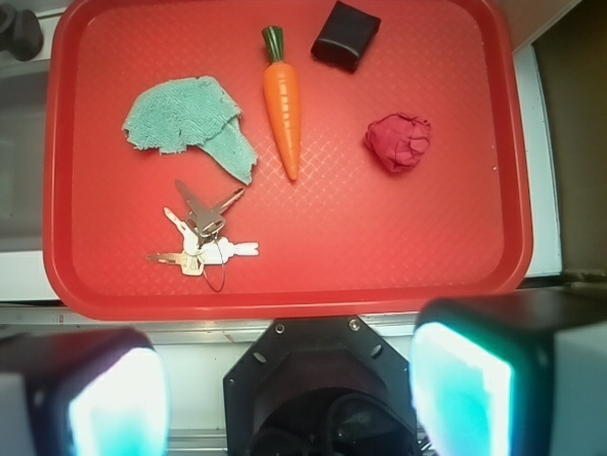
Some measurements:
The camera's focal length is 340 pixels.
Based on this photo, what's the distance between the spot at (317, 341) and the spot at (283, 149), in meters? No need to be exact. The segment joining the spot at (317, 341) and the spot at (283, 149) has a length of 0.16 meters.
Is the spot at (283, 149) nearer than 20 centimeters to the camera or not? no
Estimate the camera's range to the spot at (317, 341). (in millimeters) The range from the camera to the spot at (317, 341) is 264 millimeters.
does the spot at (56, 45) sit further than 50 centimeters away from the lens no
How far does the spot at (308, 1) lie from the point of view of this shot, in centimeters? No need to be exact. The spot at (308, 1) has a depth from the camera of 30 centimeters.
